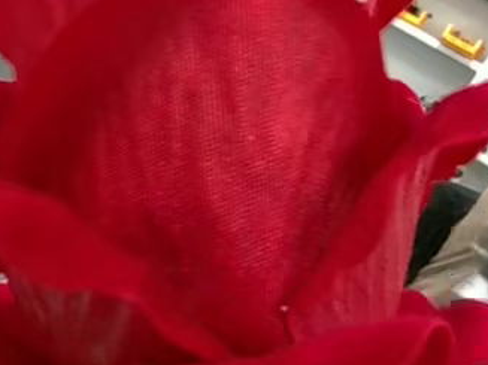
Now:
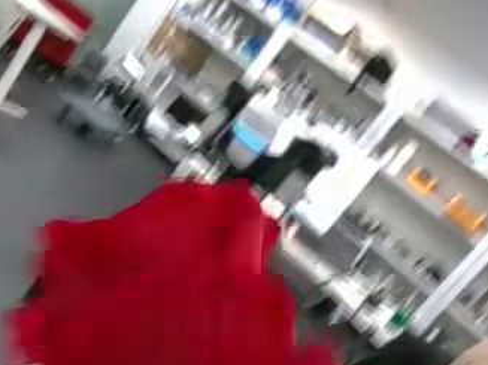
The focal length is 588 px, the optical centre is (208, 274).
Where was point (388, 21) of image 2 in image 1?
out of view
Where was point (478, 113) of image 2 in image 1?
out of view
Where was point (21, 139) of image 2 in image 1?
out of view
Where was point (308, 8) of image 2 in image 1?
out of view
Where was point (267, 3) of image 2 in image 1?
out of view
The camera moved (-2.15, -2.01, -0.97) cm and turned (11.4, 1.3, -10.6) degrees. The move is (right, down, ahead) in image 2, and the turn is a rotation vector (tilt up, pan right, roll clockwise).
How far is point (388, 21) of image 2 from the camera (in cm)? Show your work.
Same point in image 1: out of view, so can't triangulate
Depth by eye ≈ 553.7 cm
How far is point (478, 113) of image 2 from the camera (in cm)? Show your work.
Same point in image 1: out of view, so can't triangulate
Depth by eye ≈ 529.1 cm
